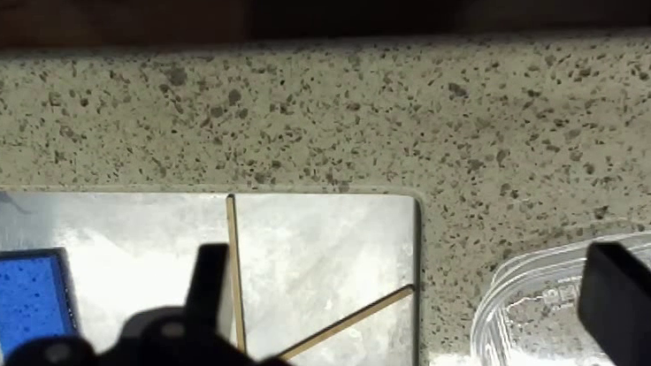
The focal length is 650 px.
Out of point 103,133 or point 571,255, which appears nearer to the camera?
point 571,255

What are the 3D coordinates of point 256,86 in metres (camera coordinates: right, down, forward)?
(-0.041, -0.058, 0.388)

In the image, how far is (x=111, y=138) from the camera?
409 mm

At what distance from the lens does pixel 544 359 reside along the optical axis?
39.3 cm

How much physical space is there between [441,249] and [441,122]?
0.249ft

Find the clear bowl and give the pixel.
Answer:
(561, 329)

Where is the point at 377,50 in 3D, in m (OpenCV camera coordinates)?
(0.029, -0.075, 0.376)

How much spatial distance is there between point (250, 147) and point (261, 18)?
0.866 meters

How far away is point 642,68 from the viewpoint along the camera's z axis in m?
0.361

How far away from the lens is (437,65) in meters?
0.373

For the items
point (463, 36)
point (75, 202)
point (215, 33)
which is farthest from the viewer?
point (215, 33)

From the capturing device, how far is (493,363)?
398 mm

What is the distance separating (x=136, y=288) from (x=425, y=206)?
326mm

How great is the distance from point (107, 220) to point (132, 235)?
0.027 m

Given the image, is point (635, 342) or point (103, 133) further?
point (103, 133)

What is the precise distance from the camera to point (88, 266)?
0.600 meters

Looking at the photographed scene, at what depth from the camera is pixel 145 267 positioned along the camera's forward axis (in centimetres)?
59.2

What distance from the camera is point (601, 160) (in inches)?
14.62

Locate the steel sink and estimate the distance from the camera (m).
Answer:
(331, 240), 0.561 m
